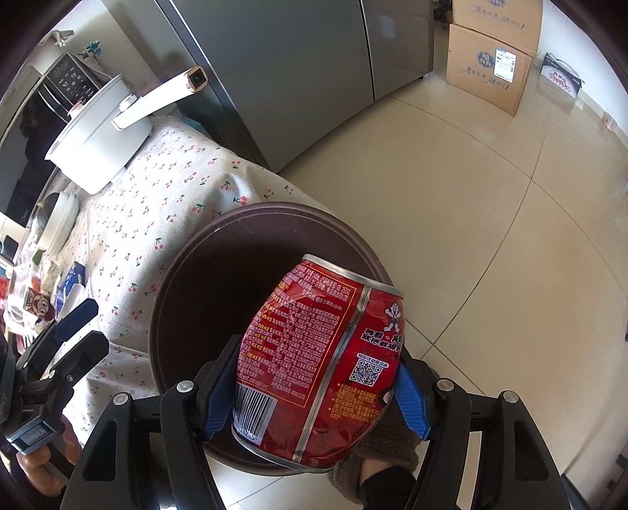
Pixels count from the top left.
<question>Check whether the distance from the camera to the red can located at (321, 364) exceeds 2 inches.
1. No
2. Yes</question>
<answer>2</answer>
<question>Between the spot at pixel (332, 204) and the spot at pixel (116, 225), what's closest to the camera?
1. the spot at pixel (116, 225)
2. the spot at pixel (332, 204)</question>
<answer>1</answer>
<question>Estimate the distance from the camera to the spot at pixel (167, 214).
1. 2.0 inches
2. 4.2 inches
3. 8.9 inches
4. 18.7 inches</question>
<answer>3</answer>
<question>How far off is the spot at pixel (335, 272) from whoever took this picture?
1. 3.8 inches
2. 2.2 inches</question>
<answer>1</answer>
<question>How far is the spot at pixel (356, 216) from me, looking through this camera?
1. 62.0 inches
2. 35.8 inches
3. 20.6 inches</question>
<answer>3</answer>
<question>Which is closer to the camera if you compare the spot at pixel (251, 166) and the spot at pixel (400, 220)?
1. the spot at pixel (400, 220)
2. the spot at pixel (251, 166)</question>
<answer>2</answer>
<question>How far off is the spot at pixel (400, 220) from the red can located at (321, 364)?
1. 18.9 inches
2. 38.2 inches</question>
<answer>1</answer>
